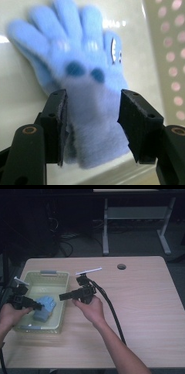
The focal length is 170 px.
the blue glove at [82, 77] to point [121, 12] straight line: 10.8 cm
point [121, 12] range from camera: 17.7 cm
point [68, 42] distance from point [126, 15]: 9.5 cm
